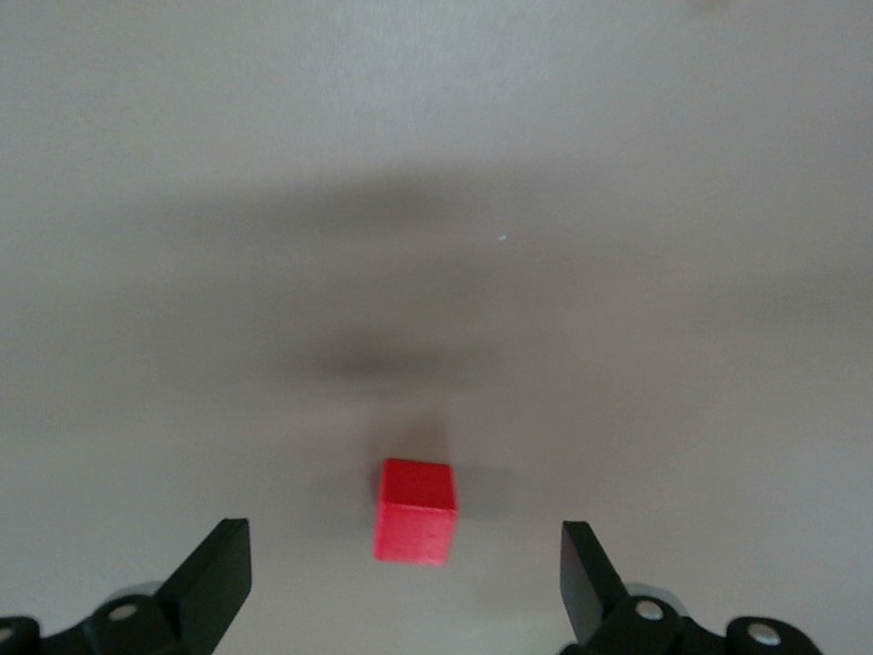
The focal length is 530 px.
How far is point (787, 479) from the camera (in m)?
0.407
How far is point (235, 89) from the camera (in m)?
0.276
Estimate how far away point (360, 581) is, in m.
0.413
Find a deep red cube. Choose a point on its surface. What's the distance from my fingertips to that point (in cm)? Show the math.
Where the fingertips would meet: at (407, 533), depth: about 16.4 cm
Deep red cube: at (416, 511), depth: about 32.9 cm
Forward = object depth - fingertip depth = 32.9 - 16.4 = 16.5 cm
Right of the fingertips: about -0.5 cm
Down from the fingertips: about 4.8 cm
Distance = sqrt(forward^2 + right^2 + down^2) = sqrt(16.5^2 + (-0.5)^2 + 4.8^2) = 17.2 cm
